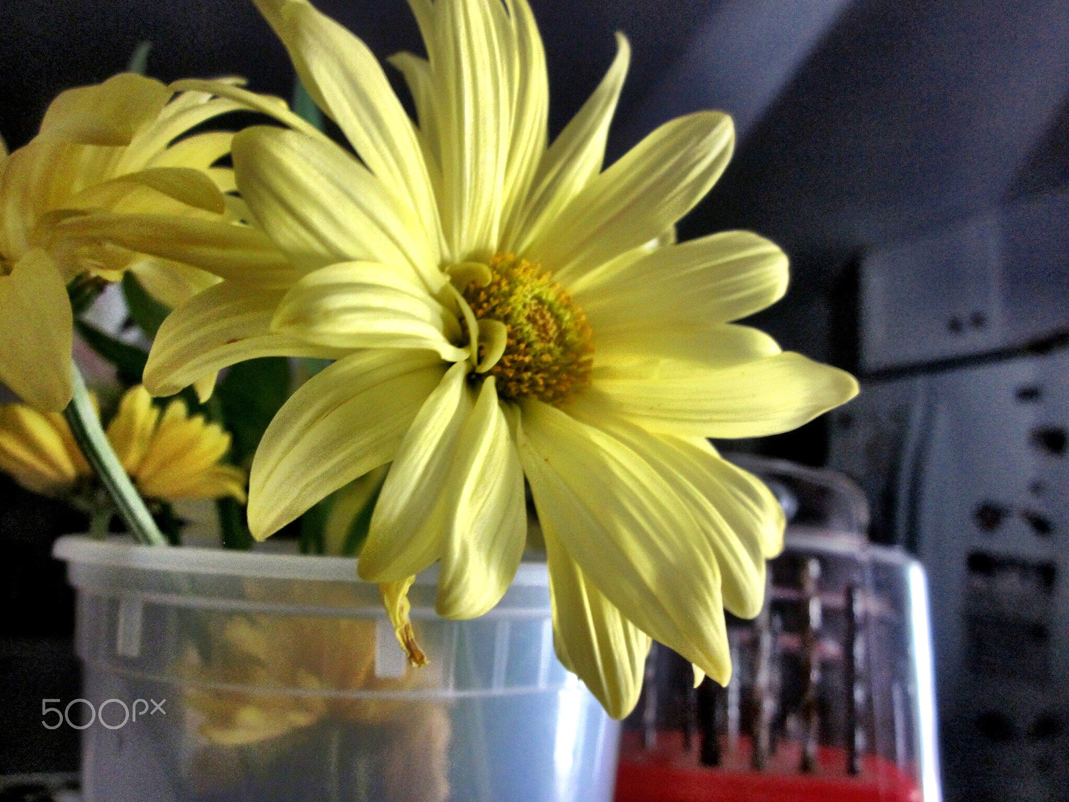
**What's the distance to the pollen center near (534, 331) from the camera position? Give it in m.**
about 0.144 metres

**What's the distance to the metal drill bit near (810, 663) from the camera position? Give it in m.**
about 0.275 metres

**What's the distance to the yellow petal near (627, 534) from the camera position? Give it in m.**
about 0.130 metres

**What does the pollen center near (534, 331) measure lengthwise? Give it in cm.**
about 2.2 centimetres

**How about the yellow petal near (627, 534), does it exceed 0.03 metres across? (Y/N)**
N

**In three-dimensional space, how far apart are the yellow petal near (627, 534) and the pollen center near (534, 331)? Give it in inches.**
about 1.2 inches

